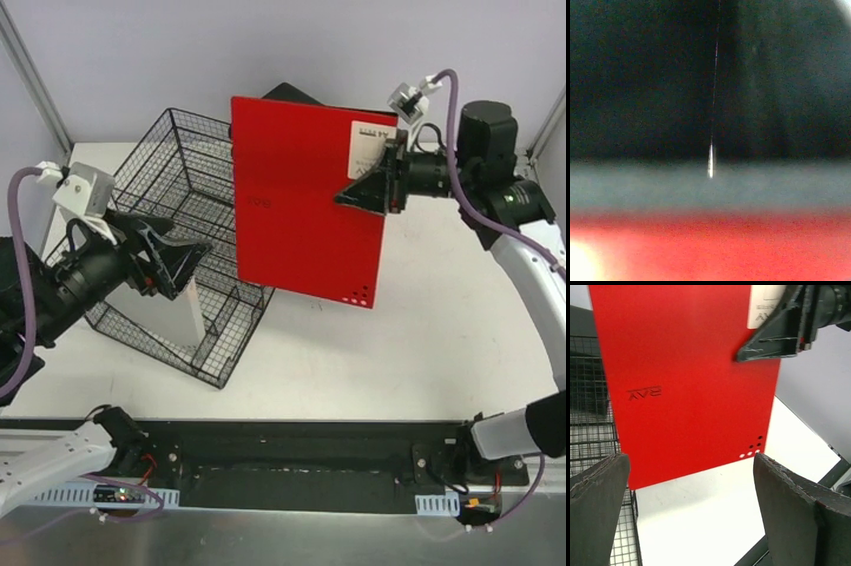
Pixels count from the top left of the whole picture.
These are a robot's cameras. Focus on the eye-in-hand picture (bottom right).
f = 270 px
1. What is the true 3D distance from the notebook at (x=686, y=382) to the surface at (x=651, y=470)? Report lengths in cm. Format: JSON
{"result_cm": 13.9}
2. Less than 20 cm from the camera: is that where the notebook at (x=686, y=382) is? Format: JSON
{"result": false}
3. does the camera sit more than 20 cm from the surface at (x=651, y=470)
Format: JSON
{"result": true}
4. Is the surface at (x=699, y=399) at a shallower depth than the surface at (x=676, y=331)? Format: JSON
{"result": false}
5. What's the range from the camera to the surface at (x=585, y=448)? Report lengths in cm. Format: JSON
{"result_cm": 57.6}
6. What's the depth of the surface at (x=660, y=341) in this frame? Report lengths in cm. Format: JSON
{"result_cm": 27.8}
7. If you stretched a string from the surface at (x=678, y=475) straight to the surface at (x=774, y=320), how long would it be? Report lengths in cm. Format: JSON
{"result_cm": 24.9}
